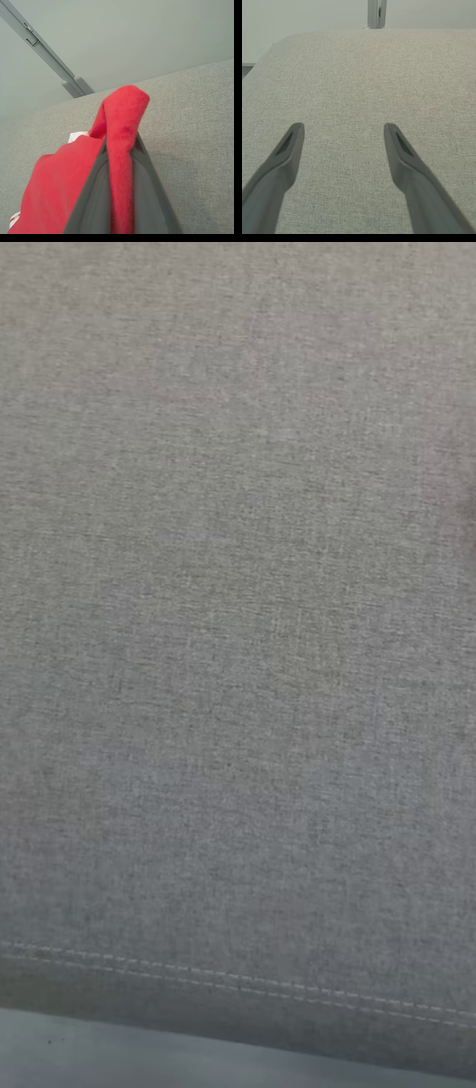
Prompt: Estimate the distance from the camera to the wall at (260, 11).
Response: The camera is separated from the wall at (260, 11) by 27.7 inches.

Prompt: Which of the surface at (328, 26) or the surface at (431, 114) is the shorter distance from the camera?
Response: Of the surface at (328, 26) and the surface at (431, 114), the one in front from the camera's view is the surface at (431, 114).

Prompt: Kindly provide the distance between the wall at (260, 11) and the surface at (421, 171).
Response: The straight-line distance between the wall at (260, 11) and the surface at (421, 171) is 33.4 inches.

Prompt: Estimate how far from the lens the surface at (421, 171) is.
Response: In camera coordinates, the surface at (421, 171) has a depth of 3.0 inches.

